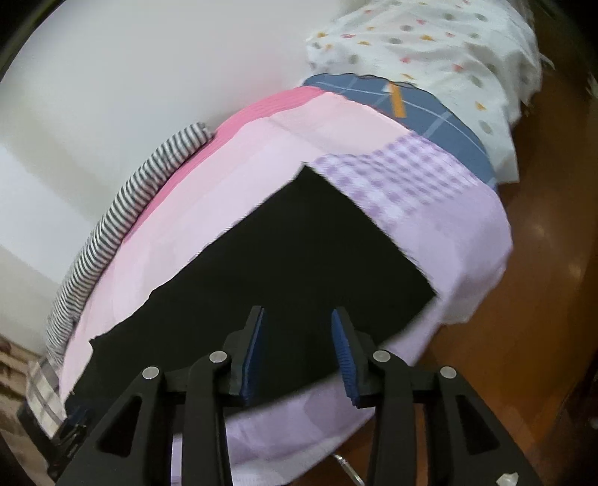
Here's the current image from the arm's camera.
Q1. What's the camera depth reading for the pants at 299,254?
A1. 19.9cm

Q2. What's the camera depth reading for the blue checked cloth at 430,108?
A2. 28.2cm

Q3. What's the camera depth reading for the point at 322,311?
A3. 16.6cm

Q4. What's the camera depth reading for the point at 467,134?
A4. 25.1cm

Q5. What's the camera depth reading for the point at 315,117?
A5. 36.8cm

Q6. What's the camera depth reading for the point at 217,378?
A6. 6.8cm

